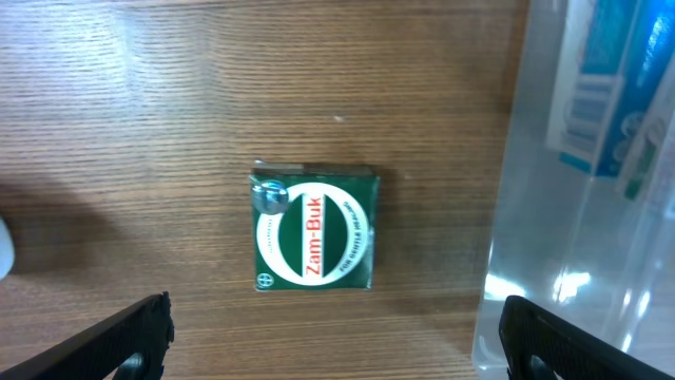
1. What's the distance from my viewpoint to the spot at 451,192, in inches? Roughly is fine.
About 8in
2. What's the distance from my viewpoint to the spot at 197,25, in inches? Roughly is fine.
About 6in
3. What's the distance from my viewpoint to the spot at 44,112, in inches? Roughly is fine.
About 7in
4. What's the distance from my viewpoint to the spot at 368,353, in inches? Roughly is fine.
About 9in
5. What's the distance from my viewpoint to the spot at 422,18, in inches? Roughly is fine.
About 7in
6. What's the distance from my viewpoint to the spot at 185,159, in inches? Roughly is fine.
About 7in
